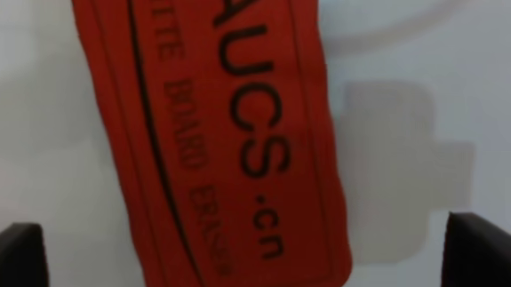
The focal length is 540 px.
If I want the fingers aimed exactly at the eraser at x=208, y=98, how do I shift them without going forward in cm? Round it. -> left: 1 centimetre, up: 3 centimetres
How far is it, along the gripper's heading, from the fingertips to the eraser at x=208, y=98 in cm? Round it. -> 2 centimetres
